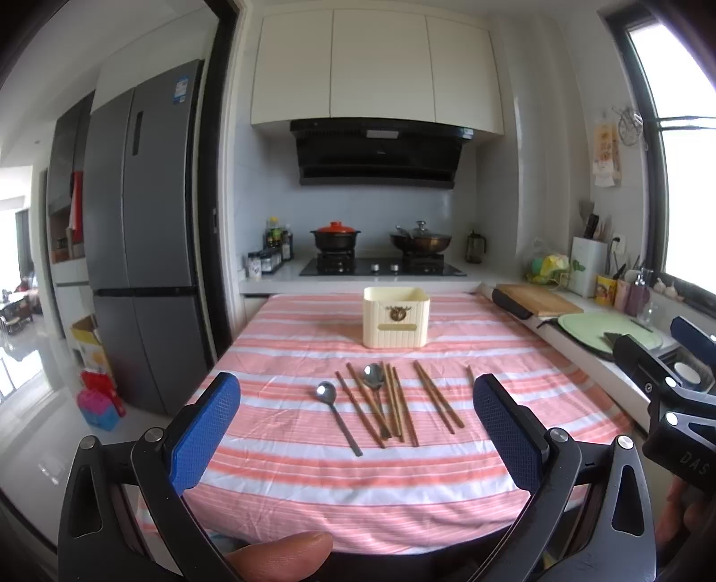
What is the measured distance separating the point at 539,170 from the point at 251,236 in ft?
4.783

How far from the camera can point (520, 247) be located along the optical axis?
1.149 m

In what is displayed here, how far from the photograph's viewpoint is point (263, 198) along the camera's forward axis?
1.396 m

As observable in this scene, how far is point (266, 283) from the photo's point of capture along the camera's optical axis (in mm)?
1092

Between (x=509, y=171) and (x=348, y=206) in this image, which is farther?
(x=348, y=206)

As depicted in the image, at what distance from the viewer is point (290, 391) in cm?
50.7

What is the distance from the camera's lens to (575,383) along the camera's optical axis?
17.98 inches

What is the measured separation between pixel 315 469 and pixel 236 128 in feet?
3.902

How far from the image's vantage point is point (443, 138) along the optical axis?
118.5 centimetres

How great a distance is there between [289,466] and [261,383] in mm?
231

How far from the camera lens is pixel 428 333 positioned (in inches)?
29.54

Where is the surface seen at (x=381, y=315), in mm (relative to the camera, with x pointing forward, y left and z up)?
(656, -61, -45)

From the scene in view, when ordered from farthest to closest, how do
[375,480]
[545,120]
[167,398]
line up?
[167,398], [545,120], [375,480]

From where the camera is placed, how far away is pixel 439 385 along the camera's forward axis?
0.524 metres

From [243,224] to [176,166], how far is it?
41.7cm

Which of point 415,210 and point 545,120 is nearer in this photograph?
point 545,120

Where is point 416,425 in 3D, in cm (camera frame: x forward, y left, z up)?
(41.4, -10.1, -21.3)

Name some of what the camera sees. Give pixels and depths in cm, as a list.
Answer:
- striped table [291, 474]: 31.1 cm
- fridge [142, 232]: 95.2 cm
- cream utensil box [396, 317]: 65.6 cm
